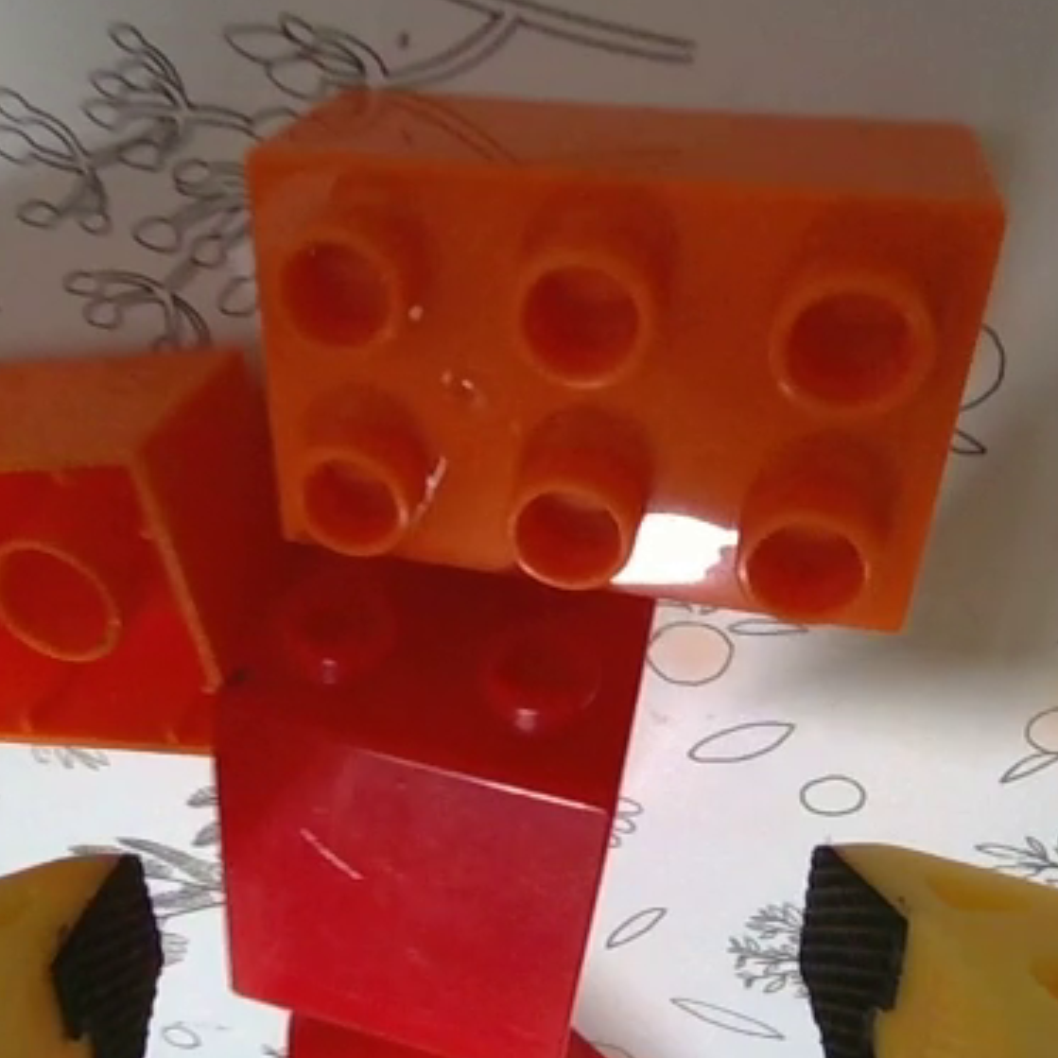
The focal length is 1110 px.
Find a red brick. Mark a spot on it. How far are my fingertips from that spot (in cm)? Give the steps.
Where the fingertips would meet: pixel (481, 897), depth ≈ 9.3 cm
Red brick: pixel (418, 892), depth ≈ 9.0 cm
Forward = object depth − fingertip depth = 9.0 − 9.3 = -0.3 cm
Right of the fingertips ≈ -0.5 cm
Down from the fingertips ≈ -0.2 cm
Total distance = √(forward² + right² + down²) = √((-0.3)² + (-0.5)² + (-0.2)²) = 0.6 cm
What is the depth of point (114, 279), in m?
0.103
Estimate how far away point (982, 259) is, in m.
0.066
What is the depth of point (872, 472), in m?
0.074
